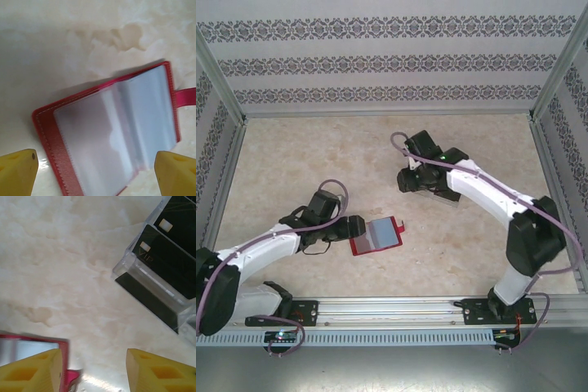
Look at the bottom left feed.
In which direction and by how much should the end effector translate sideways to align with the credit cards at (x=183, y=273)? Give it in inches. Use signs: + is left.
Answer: -3.4
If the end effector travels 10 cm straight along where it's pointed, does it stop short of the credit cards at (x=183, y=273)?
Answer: No.
